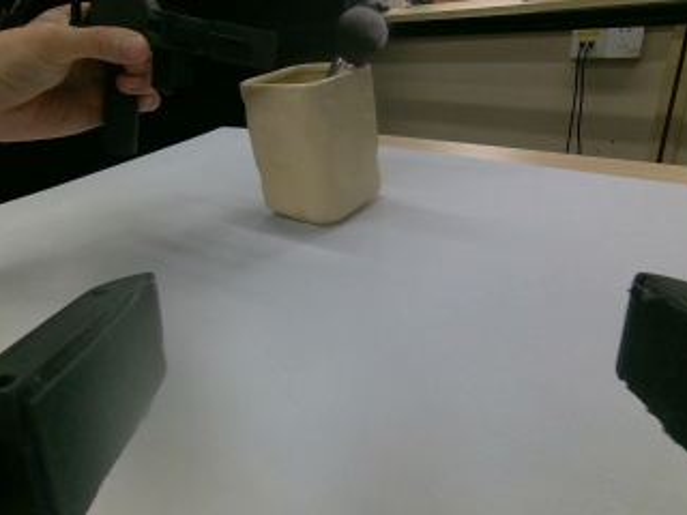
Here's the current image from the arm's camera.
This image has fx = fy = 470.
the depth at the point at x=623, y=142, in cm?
130.7cm.

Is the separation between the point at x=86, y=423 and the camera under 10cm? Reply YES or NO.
YES.

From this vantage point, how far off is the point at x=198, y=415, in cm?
21.4cm.

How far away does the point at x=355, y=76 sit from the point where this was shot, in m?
0.333m.

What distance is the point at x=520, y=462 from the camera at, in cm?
17.3cm.

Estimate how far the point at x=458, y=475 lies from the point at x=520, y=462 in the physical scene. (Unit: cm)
2.4cm.

